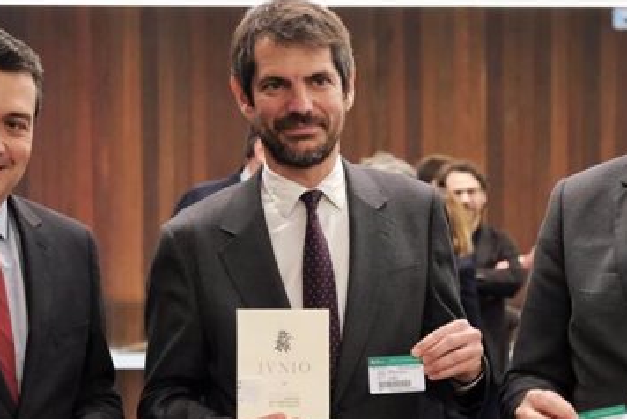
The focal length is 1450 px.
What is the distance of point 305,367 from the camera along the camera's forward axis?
2333mm

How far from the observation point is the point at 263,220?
8.30 ft

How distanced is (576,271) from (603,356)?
0.53 feet

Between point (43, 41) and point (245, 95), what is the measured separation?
785cm

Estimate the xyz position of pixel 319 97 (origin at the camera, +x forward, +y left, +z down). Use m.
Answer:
(2.45, -0.01, -0.19)

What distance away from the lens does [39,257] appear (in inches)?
99.3

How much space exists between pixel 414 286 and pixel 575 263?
0.92ft

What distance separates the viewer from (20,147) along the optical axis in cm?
245

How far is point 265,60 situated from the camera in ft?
8.06

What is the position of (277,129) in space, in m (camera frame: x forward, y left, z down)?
(2.47, 0.06, -0.14)

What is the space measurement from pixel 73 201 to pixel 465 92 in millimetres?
2838

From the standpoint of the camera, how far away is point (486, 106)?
10.2 metres

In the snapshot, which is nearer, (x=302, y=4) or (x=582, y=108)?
(x=302, y=4)

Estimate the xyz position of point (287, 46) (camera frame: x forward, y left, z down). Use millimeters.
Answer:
(2447, 43, -273)

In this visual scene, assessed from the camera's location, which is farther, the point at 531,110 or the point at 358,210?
the point at 531,110

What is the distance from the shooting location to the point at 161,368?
2.51 meters

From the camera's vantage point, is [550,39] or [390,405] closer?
[390,405]

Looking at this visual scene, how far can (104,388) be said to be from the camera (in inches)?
103

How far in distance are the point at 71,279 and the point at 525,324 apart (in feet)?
2.63

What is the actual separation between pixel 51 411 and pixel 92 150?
25.6 ft

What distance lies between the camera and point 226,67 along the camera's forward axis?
10.2 m
